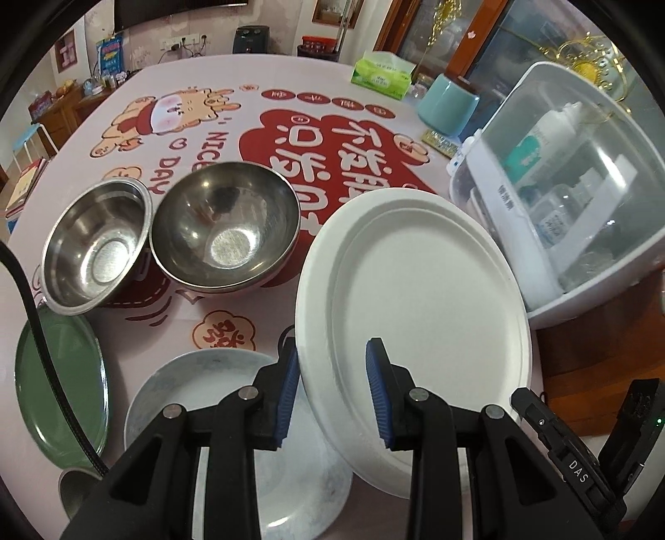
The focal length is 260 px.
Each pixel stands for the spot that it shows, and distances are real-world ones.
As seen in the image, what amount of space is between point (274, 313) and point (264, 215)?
8.6cm

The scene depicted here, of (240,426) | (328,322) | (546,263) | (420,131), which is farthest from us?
(420,131)

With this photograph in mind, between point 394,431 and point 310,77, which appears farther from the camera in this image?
point 310,77

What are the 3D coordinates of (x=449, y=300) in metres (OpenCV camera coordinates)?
(0.091, 0.014, 0.184)

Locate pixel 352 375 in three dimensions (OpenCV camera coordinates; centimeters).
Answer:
(1.1, 5.0, 13.1)

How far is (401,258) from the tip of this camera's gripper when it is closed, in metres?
0.087

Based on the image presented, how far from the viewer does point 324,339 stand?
11.9cm

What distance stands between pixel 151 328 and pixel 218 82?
19.86 inches

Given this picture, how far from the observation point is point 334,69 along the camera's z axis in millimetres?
500

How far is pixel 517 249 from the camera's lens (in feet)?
0.691

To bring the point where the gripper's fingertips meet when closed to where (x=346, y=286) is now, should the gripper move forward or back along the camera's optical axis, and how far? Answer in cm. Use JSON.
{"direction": "forward", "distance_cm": 2.0}

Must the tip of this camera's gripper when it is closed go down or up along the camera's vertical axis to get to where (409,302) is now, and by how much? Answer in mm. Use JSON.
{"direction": "up", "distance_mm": 21}

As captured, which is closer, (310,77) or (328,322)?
(328,322)

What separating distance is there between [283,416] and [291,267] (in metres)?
0.181

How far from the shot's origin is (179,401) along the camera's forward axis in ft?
0.547

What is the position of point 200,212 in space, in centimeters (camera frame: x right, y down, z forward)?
(-11.2, -6.0, 19.2)

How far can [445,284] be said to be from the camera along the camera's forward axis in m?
0.187

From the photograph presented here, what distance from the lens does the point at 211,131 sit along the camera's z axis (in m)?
0.305

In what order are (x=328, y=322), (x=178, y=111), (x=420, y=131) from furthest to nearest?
(x=420, y=131) > (x=178, y=111) > (x=328, y=322)

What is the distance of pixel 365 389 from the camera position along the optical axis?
13.0 centimetres

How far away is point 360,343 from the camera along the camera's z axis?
144mm

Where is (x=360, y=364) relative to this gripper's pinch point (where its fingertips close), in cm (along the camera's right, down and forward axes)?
(1.7, 1.1, 0.7)

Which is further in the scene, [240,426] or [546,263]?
[546,263]

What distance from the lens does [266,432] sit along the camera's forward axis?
6.5 cm

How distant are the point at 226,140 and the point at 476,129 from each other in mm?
511

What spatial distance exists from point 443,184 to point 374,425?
1.236 feet

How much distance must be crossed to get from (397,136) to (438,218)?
294 mm
